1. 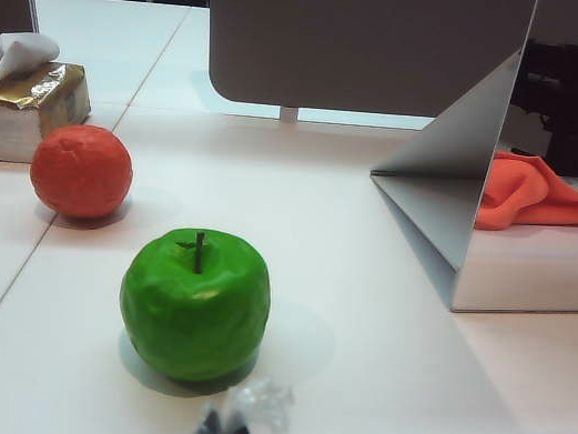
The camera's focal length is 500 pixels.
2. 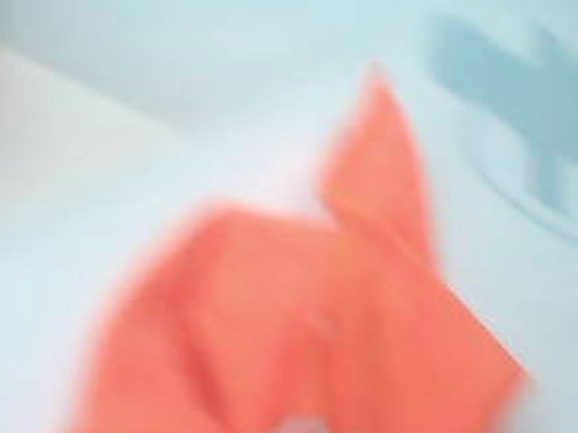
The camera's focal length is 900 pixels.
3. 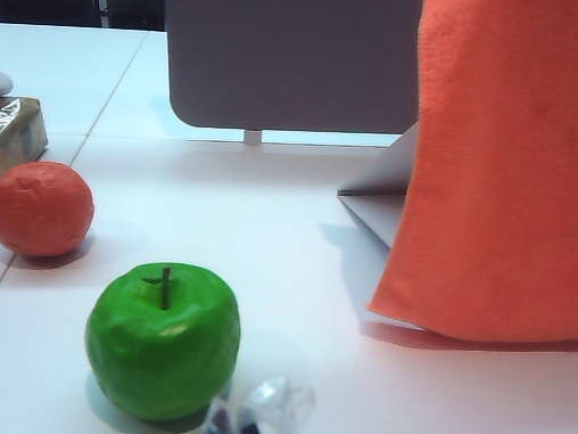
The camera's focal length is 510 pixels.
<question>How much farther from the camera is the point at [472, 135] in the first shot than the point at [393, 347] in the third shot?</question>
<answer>6.1 centimetres.</answer>
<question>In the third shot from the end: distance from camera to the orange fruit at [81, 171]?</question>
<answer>36.0 centimetres.</answer>
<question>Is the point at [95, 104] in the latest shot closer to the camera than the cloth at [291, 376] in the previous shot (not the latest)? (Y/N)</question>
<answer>N.</answer>
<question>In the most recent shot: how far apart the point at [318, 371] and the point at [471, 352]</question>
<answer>10.6 centimetres.</answer>
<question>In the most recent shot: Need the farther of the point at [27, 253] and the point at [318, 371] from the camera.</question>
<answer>The point at [27, 253].</answer>
